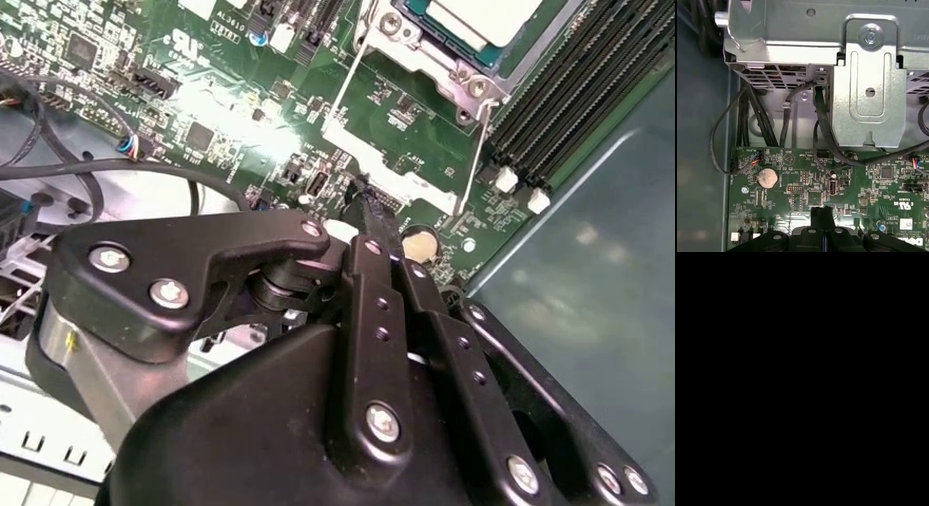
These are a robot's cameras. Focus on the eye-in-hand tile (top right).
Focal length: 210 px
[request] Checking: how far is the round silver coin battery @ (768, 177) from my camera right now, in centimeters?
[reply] about 21 centimeters
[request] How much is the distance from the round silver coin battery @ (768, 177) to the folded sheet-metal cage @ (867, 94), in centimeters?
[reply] about 13 centimeters
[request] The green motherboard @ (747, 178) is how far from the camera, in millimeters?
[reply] about 218 millimeters
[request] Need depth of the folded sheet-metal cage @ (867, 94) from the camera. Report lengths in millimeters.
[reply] about 136 millimeters
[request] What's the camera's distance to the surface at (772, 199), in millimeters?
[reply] about 216 millimeters
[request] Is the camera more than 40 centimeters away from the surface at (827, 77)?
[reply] no
